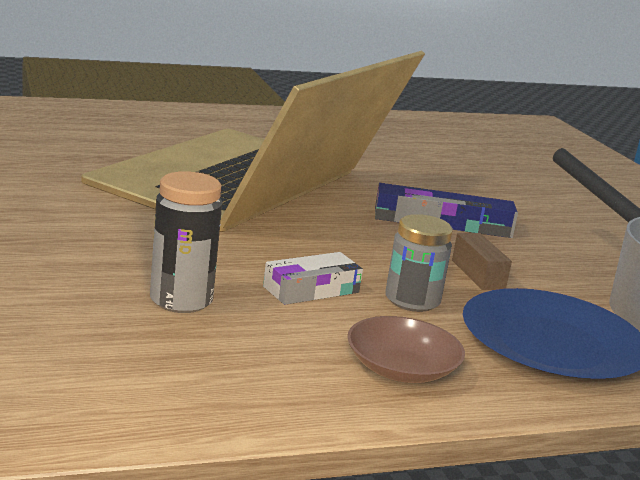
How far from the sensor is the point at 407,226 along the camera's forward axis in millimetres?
1063

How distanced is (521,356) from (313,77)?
193.01 inches

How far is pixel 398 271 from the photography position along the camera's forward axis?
3.535 feet

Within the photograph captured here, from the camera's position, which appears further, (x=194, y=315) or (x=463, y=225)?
(x=463, y=225)

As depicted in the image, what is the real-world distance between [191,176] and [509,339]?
0.373 meters

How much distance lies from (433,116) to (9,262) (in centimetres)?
100.5

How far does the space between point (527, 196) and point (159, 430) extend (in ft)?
2.784

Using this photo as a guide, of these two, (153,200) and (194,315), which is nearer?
(194,315)

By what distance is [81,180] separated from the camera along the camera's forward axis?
1322mm

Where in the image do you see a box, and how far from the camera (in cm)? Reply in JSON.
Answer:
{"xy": [312, 277], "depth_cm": 107.0}

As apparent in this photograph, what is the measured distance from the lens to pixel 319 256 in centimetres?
111.9

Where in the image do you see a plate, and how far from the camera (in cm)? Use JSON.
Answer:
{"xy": [554, 332], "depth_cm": 107.7}

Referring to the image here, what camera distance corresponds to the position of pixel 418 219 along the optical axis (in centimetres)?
108.7

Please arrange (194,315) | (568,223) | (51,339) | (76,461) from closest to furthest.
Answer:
(76,461), (51,339), (194,315), (568,223)

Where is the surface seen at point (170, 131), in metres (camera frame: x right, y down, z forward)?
(-0.238, -0.173, 1.582)

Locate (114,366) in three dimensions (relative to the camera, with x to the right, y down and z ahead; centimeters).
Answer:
(-18.7, 11.5, 90.6)

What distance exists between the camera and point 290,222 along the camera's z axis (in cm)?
128.7

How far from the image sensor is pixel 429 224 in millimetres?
1077

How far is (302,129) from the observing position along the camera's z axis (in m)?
1.206
